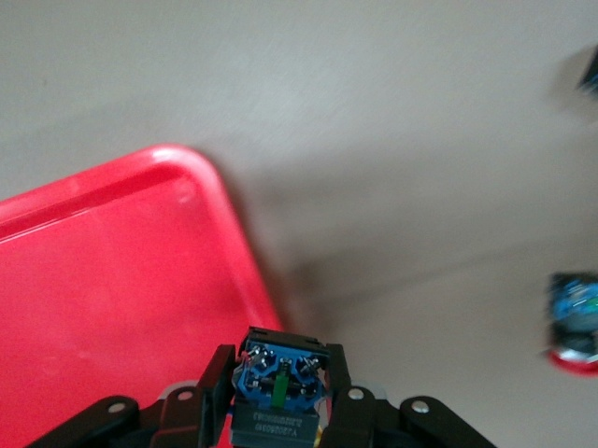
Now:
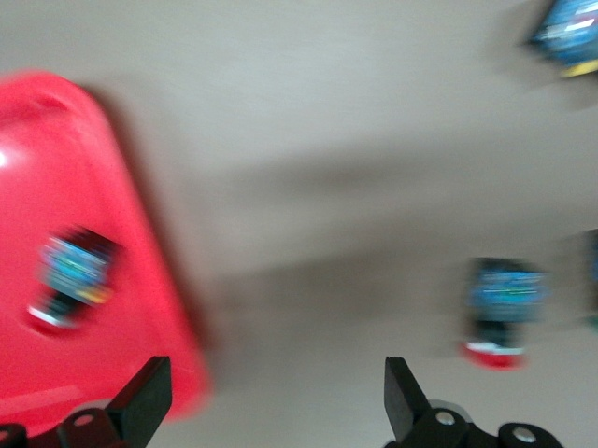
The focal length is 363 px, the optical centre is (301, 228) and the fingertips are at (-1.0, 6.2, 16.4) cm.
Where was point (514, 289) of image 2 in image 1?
[594, 300]
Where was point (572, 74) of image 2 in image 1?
out of view
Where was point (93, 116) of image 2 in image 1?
[207, 172]
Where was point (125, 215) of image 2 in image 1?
[237, 250]
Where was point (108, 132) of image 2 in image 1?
[219, 183]
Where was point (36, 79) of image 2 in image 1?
[162, 149]
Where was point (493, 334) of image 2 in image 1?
[583, 343]
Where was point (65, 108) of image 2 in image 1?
[185, 170]
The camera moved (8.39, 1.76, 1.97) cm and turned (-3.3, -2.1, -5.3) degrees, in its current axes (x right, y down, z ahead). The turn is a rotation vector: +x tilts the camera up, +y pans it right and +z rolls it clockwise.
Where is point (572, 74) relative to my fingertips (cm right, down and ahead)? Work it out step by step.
Match in image 1: out of view, so can't triangulate
Depth by eye: about 22.6 cm
Right of the camera: about 17.0 cm
Down from the camera: about -9.7 cm
From the fingertips = (right, down, depth) - fingertips = (17.0, -9.7, 22.6) - (-1.0, 6.2, 16.4) = (18.0, -15.9, 6.2) cm
Between the fingers? no
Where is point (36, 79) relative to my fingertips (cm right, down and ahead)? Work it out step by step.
Match in image 1: (162, 149)
Lens distortion: small
Without the rotation = (162, 149) rotated by (3.3, 2.1, 5.3) degrees = (184, 116)
Shift in x = 184 - 36 = 148 px
Pixels from centre = 184 - 301 = -117 px
Depth = (focal length * move right - pixels from centre * move ahead) / shift = (363 * 8.39 - (-117) * 1.97) / 148 = (3045.57 - (-230.49)) / 148 = 3276.06 / 148 = 22.1 cm
Right of the camera: about -16.3 cm
Down from the camera: about -9.2 cm
From the fingertips = (right, down, depth) - fingertips = (-16.3, -9.2, 22.1) - (-1.0, 6.2, 16.4) = (-15.3, -15.4, 5.7) cm
Between the fingers? no
